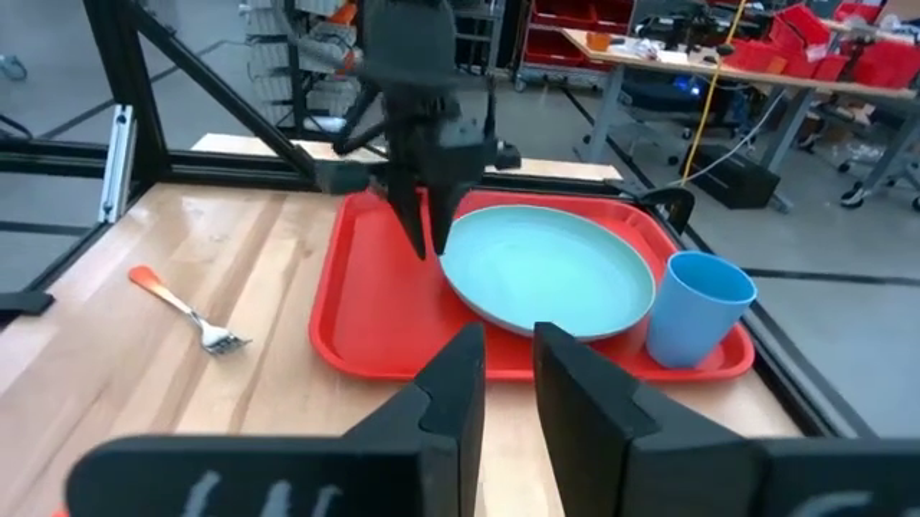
To centre the blue cup in a zoomed-in view, which direction should the view window pan, right or left?
Answer: right
Of the two upright gridlines in a rule-of-thirds overlay, which one, left or right, is closer to the blue cup?
Answer: right
